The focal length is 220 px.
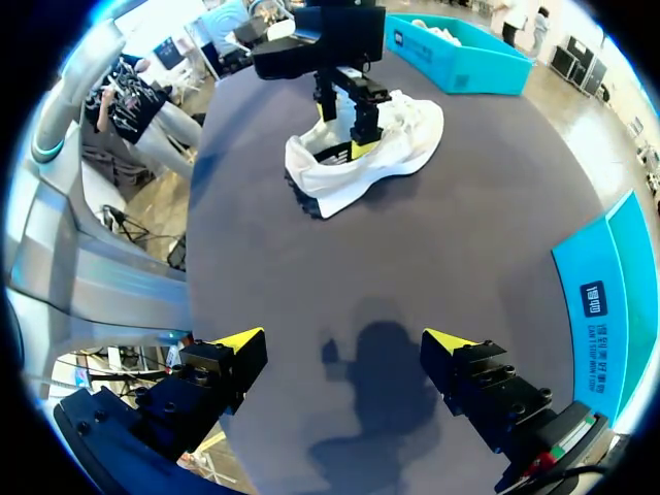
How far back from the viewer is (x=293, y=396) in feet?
0.836

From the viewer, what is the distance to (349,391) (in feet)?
0.815

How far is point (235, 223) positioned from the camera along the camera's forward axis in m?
0.347

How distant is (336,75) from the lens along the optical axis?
166 millimetres

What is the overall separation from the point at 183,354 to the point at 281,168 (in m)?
0.363

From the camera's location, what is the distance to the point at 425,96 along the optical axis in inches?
14.70

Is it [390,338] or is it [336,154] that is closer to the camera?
[390,338]

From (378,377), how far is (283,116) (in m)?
0.541

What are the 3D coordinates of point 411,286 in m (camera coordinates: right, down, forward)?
(0.089, 0.043, 0.276)

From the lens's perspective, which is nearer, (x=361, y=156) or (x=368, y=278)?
(x=361, y=156)

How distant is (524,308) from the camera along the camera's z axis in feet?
0.773

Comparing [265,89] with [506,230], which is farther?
[265,89]

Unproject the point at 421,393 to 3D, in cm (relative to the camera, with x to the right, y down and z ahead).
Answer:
(10.2, 18.7, 23.3)

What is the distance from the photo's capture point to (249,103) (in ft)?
1.520

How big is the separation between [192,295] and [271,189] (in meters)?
0.246

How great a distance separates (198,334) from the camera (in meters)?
0.300

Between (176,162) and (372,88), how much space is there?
1710mm

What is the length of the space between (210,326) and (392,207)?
13.87 inches

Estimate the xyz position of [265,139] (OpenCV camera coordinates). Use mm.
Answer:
(-169, -244, 397)

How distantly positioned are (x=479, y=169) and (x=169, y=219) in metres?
2.097

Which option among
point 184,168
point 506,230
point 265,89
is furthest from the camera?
point 184,168

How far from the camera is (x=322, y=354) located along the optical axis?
268 mm

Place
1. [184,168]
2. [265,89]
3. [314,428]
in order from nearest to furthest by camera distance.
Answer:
1. [314,428]
2. [265,89]
3. [184,168]
